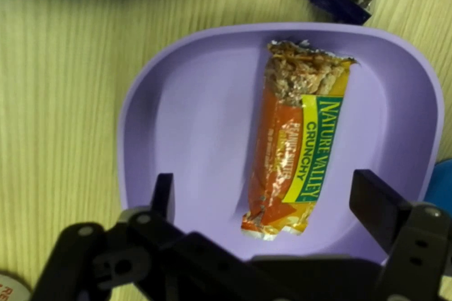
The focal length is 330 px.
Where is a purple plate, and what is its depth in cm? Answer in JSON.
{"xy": [189, 116], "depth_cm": 21.0}
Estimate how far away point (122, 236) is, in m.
0.114
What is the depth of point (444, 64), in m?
0.203
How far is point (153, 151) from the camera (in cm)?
21.6
